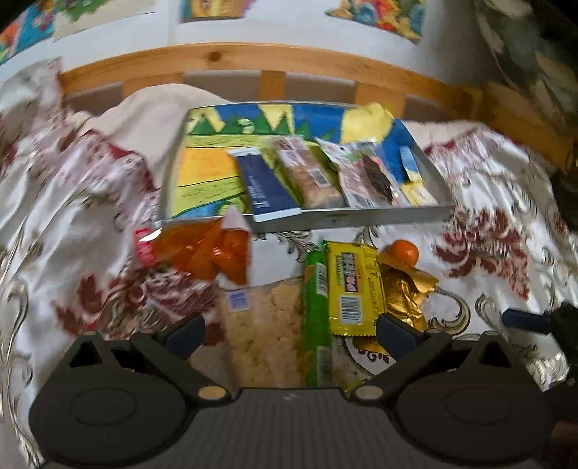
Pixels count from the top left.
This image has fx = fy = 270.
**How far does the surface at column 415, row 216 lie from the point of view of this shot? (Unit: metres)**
about 0.289 m

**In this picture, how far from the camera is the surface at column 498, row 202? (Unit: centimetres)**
about 30.6 cm

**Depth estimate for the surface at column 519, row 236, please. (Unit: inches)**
about 10.4 in

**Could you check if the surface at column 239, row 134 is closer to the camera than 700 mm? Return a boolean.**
true

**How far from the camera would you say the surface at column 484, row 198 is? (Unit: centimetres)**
about 31.6 cm

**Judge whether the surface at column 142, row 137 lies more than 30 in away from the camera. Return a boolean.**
false

